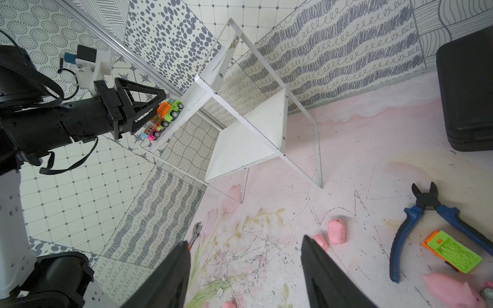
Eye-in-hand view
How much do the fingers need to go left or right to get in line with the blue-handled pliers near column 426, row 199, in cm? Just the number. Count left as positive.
-27.9
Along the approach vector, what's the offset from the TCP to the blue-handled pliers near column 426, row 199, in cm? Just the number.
14.6
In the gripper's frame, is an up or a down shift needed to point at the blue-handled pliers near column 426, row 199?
down
